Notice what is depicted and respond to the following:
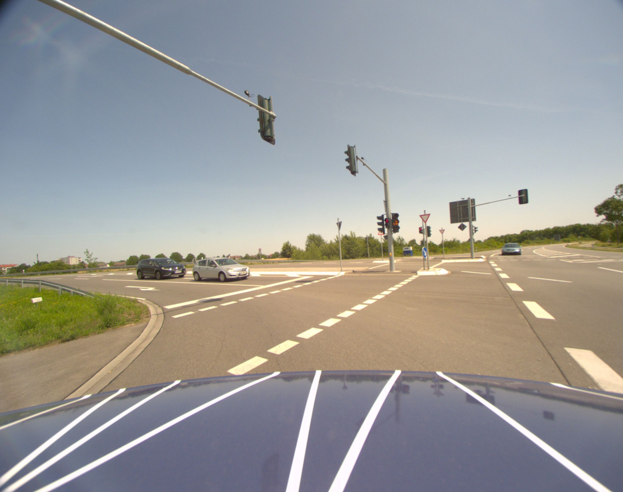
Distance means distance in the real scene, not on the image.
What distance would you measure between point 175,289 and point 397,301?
39.9ft

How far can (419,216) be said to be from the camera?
42.6 ft

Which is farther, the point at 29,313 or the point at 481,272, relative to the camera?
the point at 481,272

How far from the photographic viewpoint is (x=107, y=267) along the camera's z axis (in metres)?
37.9

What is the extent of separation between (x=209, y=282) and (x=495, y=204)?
83.8 ft

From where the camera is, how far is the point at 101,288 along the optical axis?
1615cm

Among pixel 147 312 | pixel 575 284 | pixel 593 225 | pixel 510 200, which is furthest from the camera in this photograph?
pixel 593 225

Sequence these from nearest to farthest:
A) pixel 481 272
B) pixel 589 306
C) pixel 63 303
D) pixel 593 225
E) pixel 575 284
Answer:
1. pixel 589 306
2. pixel 575 284
3. pixel 63 303
4. pixel 481 272
5. pixel 593 225

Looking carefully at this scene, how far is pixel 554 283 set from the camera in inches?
342

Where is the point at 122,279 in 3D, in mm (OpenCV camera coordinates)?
(-16735, 3032, 21436)

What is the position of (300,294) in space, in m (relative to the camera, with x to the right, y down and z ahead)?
(-0.40, 1.88, 8.94)

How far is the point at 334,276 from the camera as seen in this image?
1387 centimetres

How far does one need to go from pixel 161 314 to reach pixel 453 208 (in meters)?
26.3

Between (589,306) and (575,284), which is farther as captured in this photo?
(575,284)

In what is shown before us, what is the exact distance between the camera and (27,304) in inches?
455

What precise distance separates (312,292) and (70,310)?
8299 millimetres

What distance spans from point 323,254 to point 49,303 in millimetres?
41080

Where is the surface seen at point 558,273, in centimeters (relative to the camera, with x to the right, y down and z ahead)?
(1223, 138, 1112)

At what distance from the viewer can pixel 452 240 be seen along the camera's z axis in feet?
220

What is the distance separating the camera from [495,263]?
1852cm

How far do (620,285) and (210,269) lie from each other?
18001 mm

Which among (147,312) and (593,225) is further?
(593,225)

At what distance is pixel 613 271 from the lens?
11125 mm
